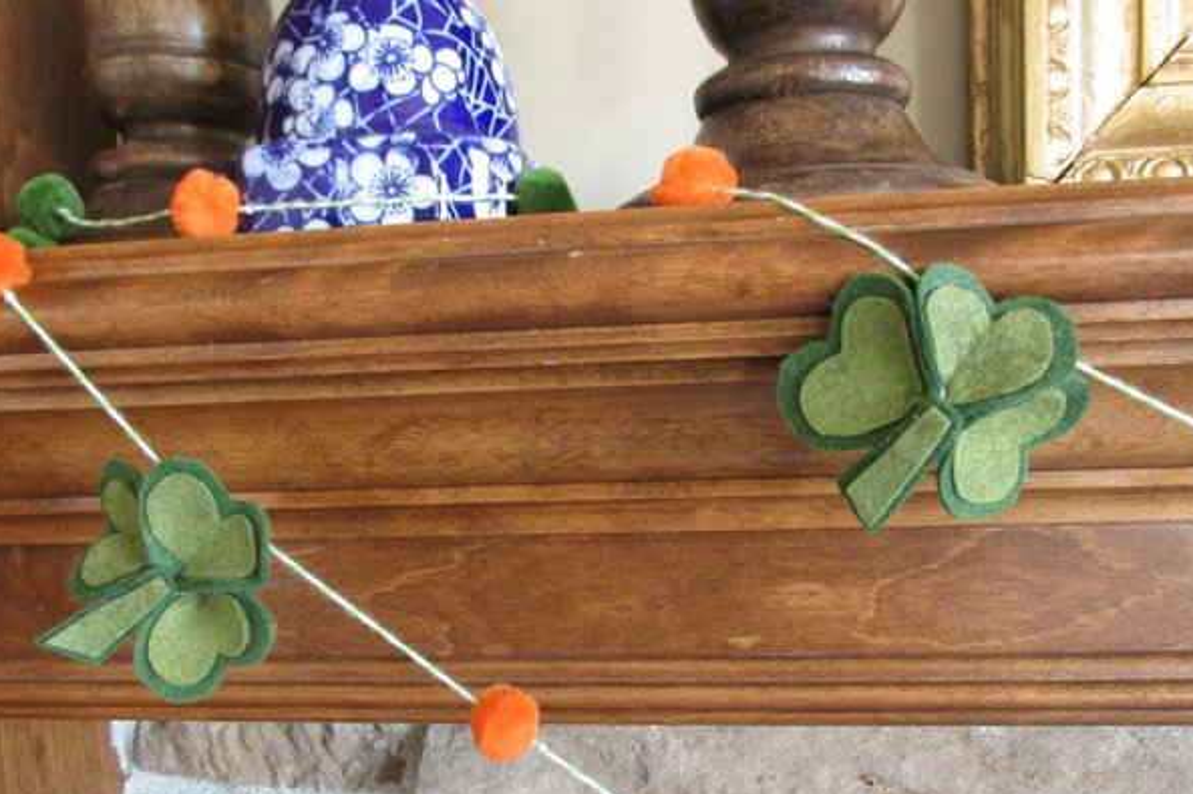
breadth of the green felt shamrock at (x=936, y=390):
8 cm.
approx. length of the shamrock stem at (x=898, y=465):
4 cm.
